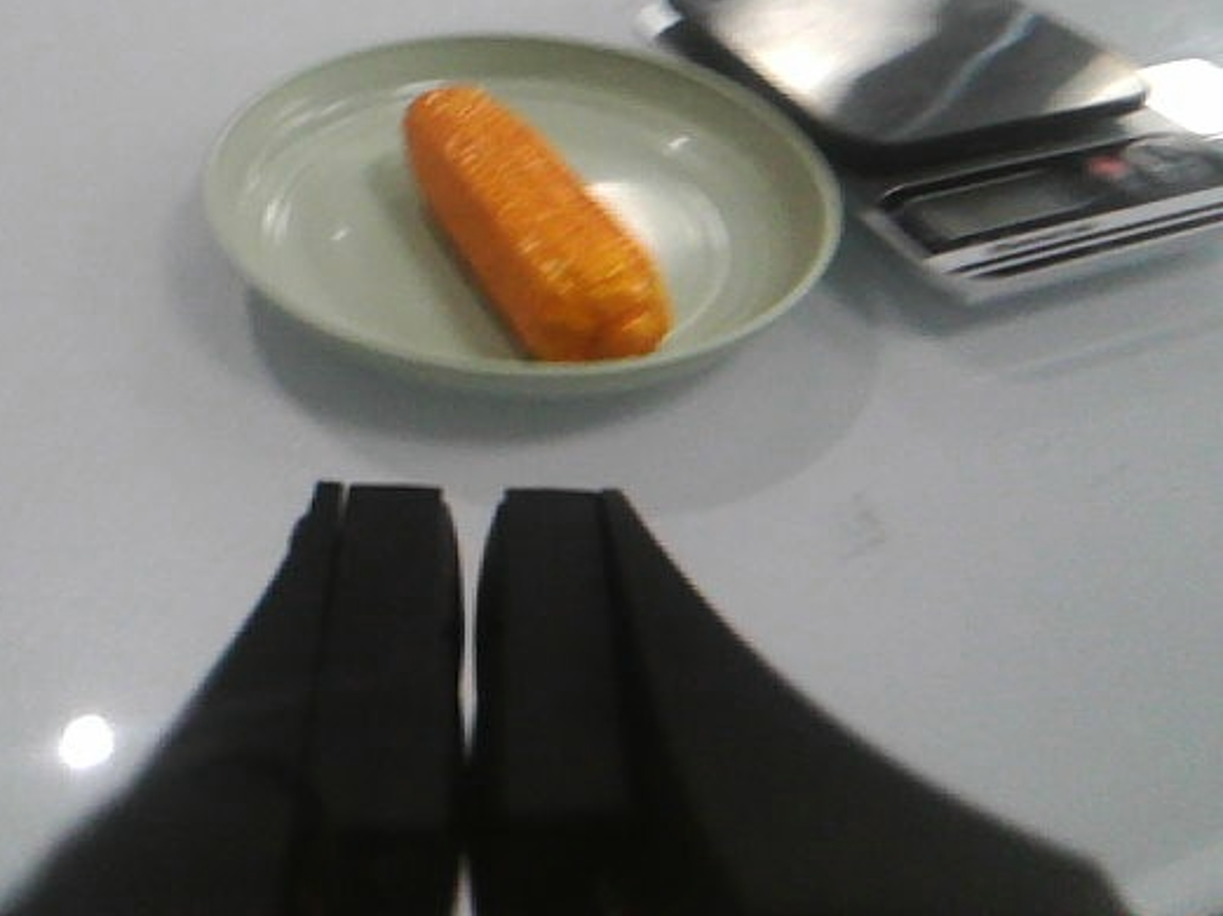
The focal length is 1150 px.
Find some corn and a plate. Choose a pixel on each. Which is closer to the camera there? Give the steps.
Corn: at (569, 280), depth ≈ 30.3 cm
Plate: at (688, 153), depth ≈ 41.5 cm
Depths: 30.3 < 41.5
Closer to the camera: corn
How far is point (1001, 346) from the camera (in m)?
0.353
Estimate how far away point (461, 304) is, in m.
0.349
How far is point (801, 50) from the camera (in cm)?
41.9
